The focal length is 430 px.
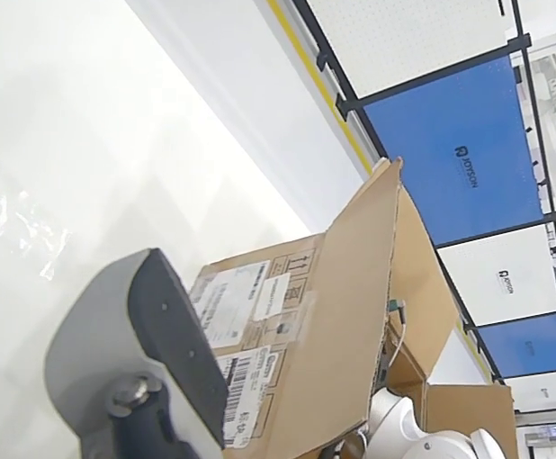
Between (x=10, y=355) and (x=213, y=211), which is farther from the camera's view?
(x=213, y=211)

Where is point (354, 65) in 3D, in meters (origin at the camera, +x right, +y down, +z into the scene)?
(0.441, -0.959, 2.532)

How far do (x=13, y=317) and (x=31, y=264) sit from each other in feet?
0.140

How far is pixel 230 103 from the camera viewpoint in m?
1.796

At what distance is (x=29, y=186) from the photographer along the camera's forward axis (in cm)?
39.2

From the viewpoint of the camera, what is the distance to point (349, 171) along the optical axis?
265.6 centimetres

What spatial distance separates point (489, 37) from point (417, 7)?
0.432 m

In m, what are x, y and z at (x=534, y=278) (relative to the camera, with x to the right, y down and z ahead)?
(2.269, 0.428, 3.443)

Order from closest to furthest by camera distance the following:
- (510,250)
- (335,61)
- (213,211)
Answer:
1. (213,211)
2. (335,61)
3. (510,250)

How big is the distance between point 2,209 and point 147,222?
5.07 inches

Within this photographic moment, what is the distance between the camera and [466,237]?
3.280m

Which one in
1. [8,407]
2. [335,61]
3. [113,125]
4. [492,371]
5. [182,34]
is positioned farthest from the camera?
[492,371]

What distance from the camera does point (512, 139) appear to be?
258.5 cm

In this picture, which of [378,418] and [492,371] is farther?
[492,371]

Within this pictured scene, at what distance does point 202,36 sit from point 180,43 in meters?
0.161

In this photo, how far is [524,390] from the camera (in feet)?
15.663

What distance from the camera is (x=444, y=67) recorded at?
7.829 feet

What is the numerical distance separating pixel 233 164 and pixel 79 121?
0.693ft

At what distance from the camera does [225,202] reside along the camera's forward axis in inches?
22.98

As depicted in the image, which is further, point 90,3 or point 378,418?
point 90,3

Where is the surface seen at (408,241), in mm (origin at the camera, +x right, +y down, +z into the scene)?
(160, 14, 521)

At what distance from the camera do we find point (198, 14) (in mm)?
1762

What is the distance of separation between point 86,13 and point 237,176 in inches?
9.25
